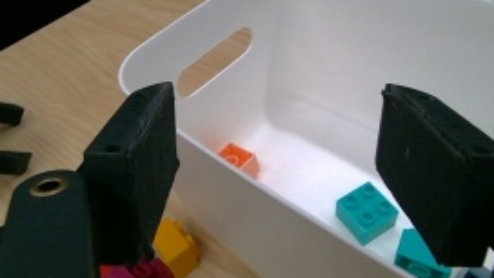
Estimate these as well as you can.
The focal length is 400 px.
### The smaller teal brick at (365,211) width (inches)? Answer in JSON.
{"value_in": 1.3}

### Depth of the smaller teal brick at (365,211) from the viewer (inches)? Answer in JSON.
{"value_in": 10.9}

